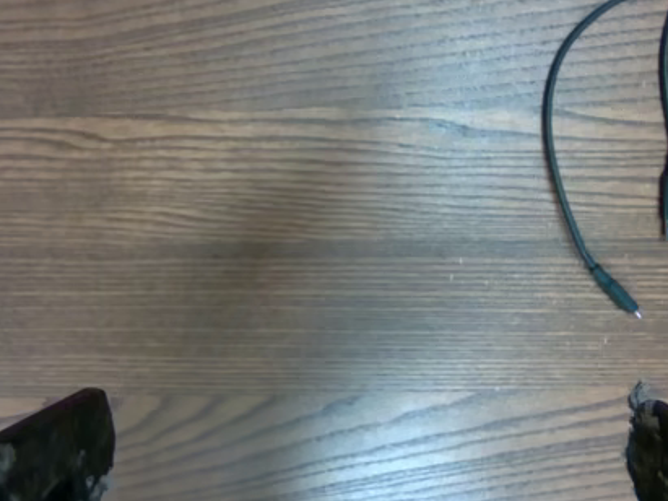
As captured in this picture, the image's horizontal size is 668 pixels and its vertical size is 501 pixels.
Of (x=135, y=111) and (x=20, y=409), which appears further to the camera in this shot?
(x=20, y=409)

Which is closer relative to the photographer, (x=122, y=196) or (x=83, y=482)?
(x=83, y=482)

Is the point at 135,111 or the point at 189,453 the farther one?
the point at 189,453

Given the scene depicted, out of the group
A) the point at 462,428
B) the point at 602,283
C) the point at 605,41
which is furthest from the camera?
the point at 462,428

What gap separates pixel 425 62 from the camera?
0.28 meters

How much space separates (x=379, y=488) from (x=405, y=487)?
0.02 metres

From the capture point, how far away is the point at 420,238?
0.973 feet

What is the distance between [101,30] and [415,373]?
0.26 m

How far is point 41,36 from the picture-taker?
0.969 feet

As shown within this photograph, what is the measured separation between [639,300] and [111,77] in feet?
1.06

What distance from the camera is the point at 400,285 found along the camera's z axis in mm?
302

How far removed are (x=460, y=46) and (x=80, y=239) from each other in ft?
0.78

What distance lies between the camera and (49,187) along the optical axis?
1.014ft

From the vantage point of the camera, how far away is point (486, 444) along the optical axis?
1.029 ft

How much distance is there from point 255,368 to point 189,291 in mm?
59

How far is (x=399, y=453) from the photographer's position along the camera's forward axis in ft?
1.05

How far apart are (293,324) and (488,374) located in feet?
0.39

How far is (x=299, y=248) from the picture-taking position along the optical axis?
30.3cm

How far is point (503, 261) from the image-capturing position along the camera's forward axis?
295 millimetres

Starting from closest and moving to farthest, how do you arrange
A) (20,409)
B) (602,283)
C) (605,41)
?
(605,41), (602,283), (20,409)

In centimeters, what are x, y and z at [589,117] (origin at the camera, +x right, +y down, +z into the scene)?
(14.1, -7.3, 27.7)

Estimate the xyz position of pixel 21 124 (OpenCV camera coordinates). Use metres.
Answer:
(-0.172, -0.070, 0.304)

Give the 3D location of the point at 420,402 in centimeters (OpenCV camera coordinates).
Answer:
(5.2, 9.0, 31.3)
